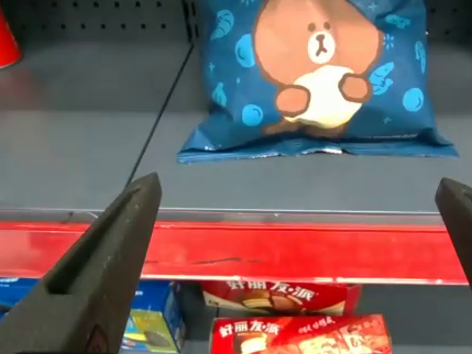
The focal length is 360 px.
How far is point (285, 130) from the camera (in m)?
0.265
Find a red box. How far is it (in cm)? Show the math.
Position in the image: (295, 351)
Edges: (210, 353), (390, 349)
Size in pixels = √((390 − 210)² + (353 − 349)²) = 180 px
Physical size ≈ 23.8 cm
Depth = focal length × physical size / size in pixels = 360 × 23.8 / 180 = 47.6 cm
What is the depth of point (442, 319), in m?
0.570
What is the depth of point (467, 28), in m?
0.429
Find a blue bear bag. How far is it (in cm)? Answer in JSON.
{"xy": [315, 62], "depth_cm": 24.0}
